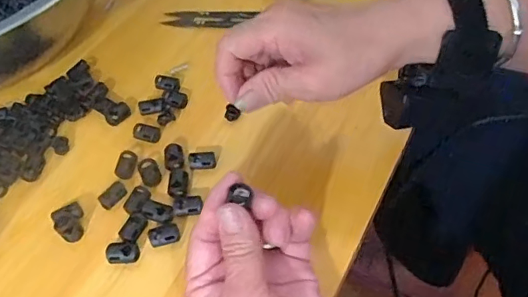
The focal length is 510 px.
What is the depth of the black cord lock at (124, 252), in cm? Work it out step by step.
Endpoints: (105, 252), (140, 251)
True span ≈ 2.3 cm
Apparent span = √((140 − 105)² + (252 − 251)²) = 35 px
Distance from the camera = focal length × true span / apparent span = 510 × 2.3 / 35 = 33.5 cm
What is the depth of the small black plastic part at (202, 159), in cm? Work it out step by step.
Endpoints: (188, 161), (216, 160)
True span ≈ 2.1 cm
Apparent span = √((216 − 188)² + (161 − 160)²) = 28 px
Distance from the camera = focal length × true span / apparent span = 510 × 2.1 / 28 = 38.2 cm
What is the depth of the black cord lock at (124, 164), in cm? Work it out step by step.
Endpoints: (131, 151), (121, 179)
True span ≈ 2.2 cm
Apparent span = √((131 − 121)² + (179 − 151)²) = 30 px
Distance from the camera = focal length × true span / apparent span = 510 × 2.2 / 30 = 37.4 cm
